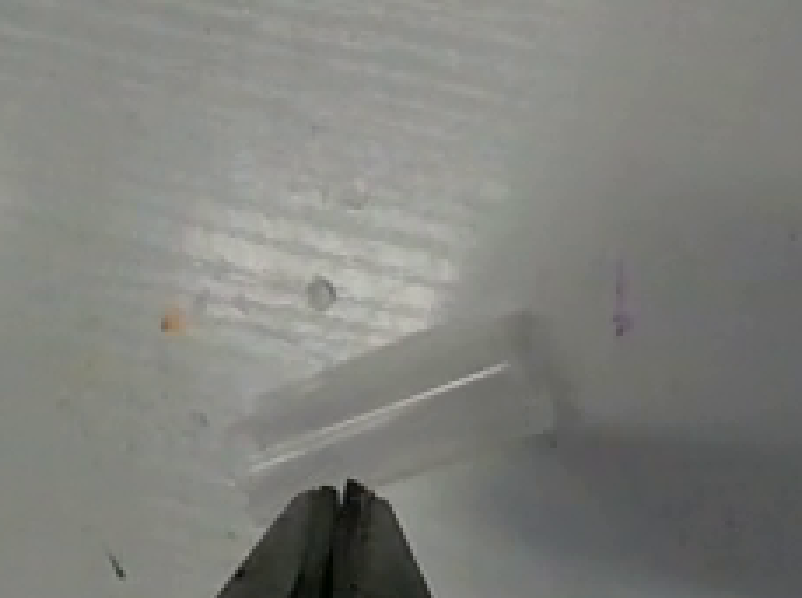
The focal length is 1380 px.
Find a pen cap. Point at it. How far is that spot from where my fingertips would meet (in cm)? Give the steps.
Where the fingertips would meet: pixel (338, 528), depth ≈ 14.9 cm
Pen cap: pixel (408, 400), depth ≈ 17.5 cm
Forward = object depth - fingertip depth = 17.5 - 14.9 = 2.6 cm
Right of the fingertips ≈ 0.8 cm
Down from the fingertips ≈ -1.3 cm
Straight-line distance = √(forward² + right² + down²) = √(2.6² + 0.8² + (-1.3)²) = 3.0 cm
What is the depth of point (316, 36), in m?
0.16
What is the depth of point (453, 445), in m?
0.17
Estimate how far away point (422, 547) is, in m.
0.18
